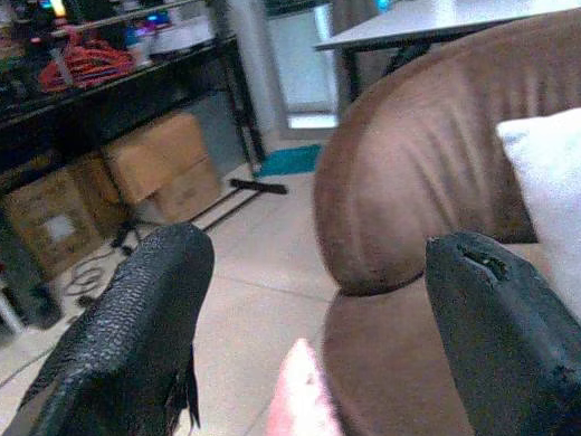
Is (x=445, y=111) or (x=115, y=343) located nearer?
(x=115, y=343)

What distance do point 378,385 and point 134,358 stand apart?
61.1 cm

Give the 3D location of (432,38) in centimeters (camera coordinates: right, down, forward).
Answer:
(31.1, -39.1, 99.3)

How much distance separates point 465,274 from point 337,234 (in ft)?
2.17

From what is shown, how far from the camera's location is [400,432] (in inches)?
22.11

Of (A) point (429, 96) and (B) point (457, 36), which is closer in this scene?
(A) point (429, 96)

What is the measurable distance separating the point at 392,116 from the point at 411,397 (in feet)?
1.45

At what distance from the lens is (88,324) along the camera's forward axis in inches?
2.53

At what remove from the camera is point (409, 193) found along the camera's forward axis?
2.500ft

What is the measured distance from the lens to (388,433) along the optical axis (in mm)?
571

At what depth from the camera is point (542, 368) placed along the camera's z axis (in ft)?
0.20

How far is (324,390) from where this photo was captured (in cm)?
69.3

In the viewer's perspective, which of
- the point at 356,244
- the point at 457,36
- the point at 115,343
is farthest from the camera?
the point at 457,36

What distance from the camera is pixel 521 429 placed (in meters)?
0.07

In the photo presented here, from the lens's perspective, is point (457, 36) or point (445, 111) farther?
point (457, 36)

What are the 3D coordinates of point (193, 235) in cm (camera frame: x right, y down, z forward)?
(-1.9, 0.3, 9.2)

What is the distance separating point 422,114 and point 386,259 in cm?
25.7

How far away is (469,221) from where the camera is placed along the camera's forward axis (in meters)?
0.82

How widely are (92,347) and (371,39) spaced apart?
110.9cm

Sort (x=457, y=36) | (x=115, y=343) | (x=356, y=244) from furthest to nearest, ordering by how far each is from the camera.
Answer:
(x=457, y=36), (x=356, y=244), (x=115, y=343)

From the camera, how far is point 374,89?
0.82 m

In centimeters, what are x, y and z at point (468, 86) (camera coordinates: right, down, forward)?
(31.0, -22.9, 79.4)
